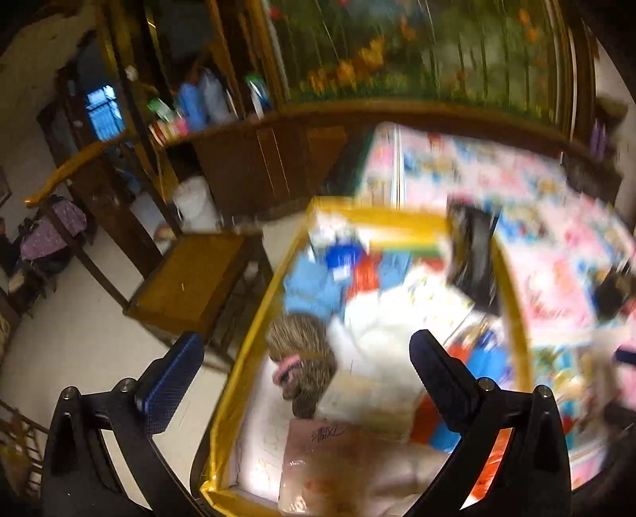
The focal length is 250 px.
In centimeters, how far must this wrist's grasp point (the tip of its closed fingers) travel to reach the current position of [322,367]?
4.8

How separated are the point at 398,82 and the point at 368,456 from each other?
4.781 feet

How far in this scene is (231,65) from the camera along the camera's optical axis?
1058mm

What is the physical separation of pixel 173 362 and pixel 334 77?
4.715 feet

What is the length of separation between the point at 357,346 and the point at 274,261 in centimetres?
123.9

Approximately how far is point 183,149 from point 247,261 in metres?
1.45

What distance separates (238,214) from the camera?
1.69 m

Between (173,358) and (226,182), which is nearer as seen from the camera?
(173,358)

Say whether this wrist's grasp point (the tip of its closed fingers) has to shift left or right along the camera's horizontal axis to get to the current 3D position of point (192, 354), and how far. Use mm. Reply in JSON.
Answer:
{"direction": "left", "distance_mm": 48}

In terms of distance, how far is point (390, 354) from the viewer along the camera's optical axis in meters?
0.17

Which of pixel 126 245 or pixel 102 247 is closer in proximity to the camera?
pixel 126 245

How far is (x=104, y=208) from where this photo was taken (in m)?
0.59

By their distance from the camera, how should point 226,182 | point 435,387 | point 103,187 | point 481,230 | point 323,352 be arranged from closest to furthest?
1. point 435,387
2. point 323,352
3. point 481,230
4. point 103,187
5. point 226,182

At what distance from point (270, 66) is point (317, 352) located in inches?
57.65

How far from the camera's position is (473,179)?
0.39 m

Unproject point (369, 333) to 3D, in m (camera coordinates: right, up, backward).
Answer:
(0.050, -0.056, -0.181)

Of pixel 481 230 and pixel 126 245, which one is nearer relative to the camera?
pixel 481 230

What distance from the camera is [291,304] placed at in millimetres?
201

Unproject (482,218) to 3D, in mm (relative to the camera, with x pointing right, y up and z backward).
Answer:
(192, 46, -214)

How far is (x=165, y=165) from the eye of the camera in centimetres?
162.6

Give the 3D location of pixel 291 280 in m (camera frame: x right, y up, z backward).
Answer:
(-0.013, -0.016, -0.212)

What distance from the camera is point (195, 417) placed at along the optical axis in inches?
32.46

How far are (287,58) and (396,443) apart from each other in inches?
62.72

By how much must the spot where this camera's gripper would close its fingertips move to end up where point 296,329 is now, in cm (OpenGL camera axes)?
(-0.7, -1.5, -4.6)

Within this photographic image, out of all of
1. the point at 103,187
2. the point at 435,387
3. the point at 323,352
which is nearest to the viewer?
the point at 435,387

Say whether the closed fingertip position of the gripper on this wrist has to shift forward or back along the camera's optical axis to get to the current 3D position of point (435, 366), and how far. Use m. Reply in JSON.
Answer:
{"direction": "back", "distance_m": 0.052}

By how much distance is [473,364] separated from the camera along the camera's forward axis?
132 mm
